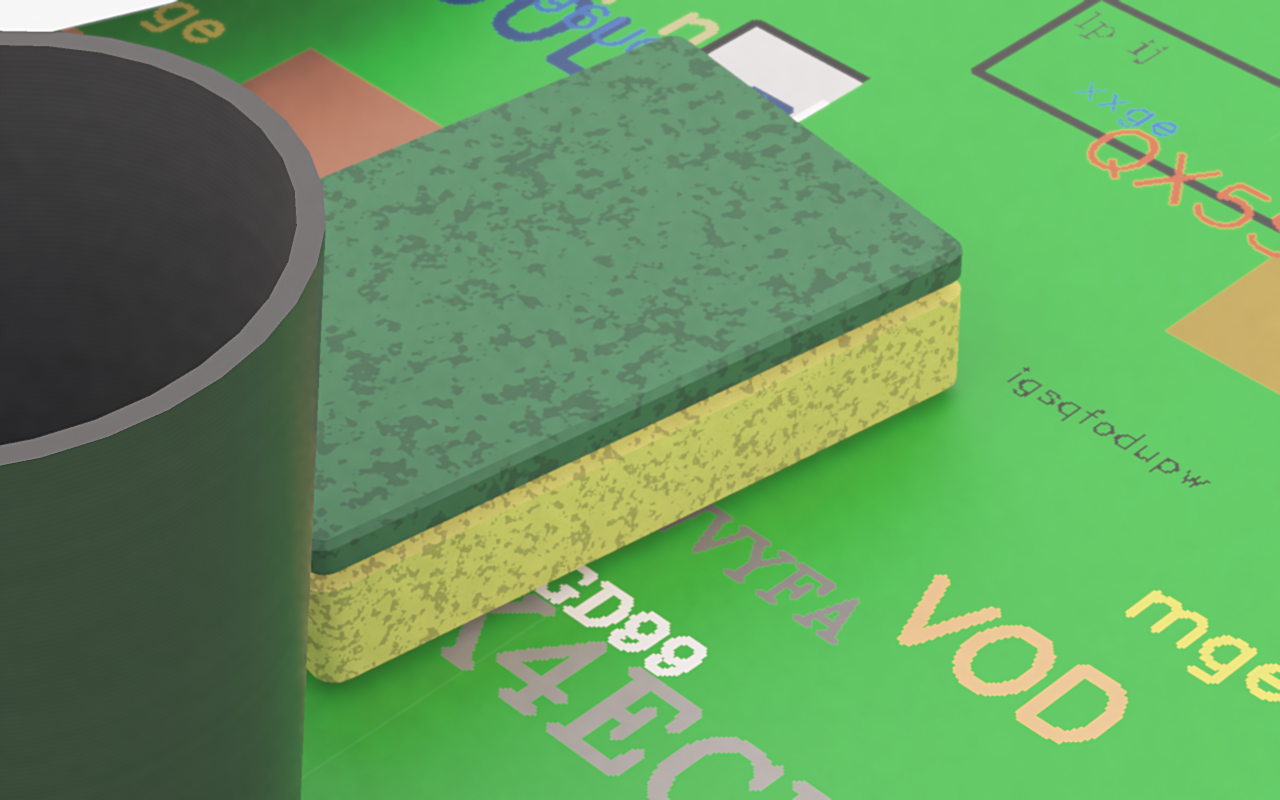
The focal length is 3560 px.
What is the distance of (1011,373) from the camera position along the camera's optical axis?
0.516m

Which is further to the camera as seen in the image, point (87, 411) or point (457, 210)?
point (457, 210)

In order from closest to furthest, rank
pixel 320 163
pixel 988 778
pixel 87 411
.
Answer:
pixel 87 411
pixel 988 778
pixel 320 163

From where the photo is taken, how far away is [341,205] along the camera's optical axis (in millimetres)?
507

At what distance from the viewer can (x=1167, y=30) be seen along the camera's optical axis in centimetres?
58.5

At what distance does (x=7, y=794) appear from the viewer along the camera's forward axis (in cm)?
37.2

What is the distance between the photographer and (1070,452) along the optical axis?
502 millimetres

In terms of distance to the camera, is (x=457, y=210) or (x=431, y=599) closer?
(x=431, y=599)

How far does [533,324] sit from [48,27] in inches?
4.49

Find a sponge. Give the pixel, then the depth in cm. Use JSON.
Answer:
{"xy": [593, 336], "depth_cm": 48.2}

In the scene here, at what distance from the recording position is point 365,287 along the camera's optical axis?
492mm

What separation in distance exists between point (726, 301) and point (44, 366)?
0.354 ft

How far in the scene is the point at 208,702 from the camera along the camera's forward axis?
0.378m

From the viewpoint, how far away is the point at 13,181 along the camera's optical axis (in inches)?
15.92

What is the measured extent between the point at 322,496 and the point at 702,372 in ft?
0.181

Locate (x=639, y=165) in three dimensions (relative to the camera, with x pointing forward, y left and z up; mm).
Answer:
(513, 0, 34)

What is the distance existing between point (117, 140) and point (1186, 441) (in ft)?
0.573

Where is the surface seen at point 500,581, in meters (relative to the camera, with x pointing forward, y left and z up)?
(0.473, 0.019, -0.024)
